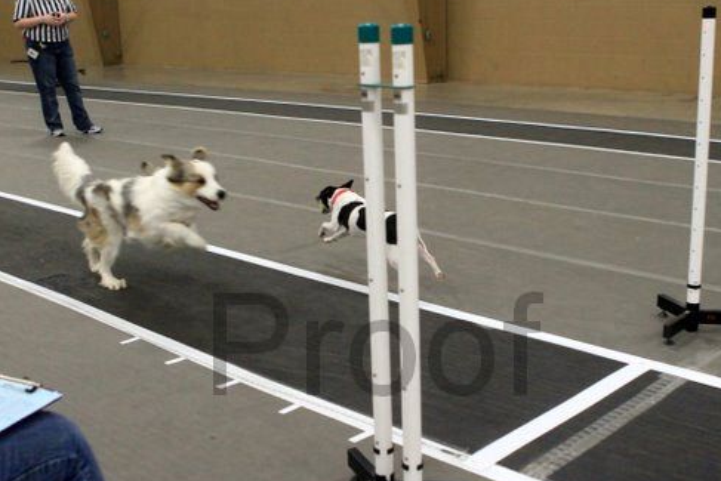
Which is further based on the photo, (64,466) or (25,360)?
(25,360)

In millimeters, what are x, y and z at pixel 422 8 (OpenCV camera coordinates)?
(1019, -3807, 14852)

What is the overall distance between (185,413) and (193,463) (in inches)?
17.4

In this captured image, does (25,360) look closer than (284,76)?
Yes

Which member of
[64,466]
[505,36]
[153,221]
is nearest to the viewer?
[64,466]

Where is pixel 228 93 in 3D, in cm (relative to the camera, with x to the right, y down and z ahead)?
(-217, -242, 1497)

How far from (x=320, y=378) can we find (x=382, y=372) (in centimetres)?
124

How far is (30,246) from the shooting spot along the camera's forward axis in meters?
6.52

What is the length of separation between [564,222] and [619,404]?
3057 mm

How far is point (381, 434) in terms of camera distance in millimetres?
2986

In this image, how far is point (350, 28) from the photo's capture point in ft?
53.3

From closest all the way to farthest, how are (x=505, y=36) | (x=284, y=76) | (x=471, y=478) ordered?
(x=471, y=478), (x=505, y=36), (x=284, y=76)

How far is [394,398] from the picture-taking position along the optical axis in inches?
154

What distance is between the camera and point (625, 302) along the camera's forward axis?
5030mm

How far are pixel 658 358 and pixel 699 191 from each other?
0.86m

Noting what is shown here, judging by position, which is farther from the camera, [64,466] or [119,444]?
[119,444]

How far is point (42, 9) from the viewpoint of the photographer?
1070 cm

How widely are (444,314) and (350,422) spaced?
1.36m

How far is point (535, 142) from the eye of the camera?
32.2 feet

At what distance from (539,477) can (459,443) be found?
384mm

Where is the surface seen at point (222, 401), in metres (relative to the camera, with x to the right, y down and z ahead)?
(-0.60, 0.70, 3.93)

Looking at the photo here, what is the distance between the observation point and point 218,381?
13.6 ft

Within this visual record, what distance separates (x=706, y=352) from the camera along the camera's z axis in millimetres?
4303
